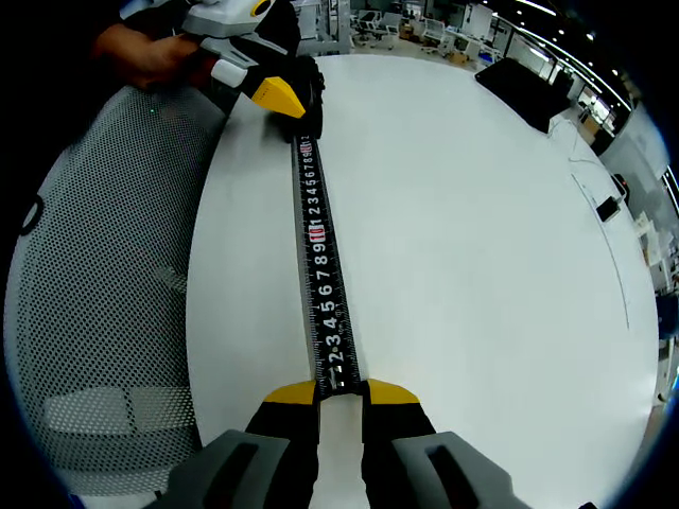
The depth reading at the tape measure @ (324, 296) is 13cm.
